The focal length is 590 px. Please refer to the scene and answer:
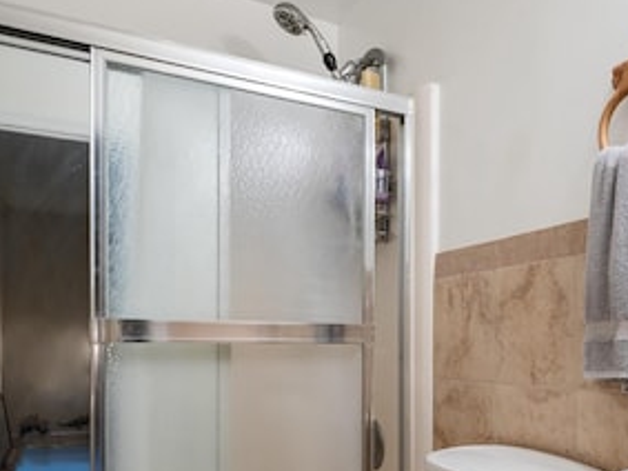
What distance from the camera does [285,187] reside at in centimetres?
186

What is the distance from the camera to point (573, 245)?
1.24 meters

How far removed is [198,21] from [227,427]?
1.51 m

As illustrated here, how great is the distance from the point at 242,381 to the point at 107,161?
67 cm

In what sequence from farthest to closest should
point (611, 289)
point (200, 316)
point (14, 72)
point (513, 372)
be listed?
point (14, 72)
point (200, 316)
point (513, 372)
point (611, 289)

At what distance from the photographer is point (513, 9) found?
156 cm

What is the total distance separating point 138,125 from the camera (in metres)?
1.76

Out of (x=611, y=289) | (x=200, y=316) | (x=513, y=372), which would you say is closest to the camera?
(x=611, y=289)

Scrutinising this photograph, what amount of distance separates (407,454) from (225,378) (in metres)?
0.61

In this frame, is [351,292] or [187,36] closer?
[351,292]

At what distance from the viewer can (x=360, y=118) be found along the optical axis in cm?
196

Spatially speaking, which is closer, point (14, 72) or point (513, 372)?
point (513, 372)

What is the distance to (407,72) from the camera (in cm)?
208

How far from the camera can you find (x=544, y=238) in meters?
1.34

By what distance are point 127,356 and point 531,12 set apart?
134cm

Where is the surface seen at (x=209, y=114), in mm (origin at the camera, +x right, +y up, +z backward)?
(-262, 314, -1834)

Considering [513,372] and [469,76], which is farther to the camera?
[469,76]

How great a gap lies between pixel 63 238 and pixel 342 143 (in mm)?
2025

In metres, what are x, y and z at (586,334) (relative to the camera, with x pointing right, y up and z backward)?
(0.53, -0.19, -1.07)

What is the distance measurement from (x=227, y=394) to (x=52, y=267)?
198 centimetres

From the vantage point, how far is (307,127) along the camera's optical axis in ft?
6.28

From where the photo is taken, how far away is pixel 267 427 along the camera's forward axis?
5.75 feet

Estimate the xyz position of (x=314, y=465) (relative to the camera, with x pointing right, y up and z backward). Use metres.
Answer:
(0.00, -0.71, -1.76)
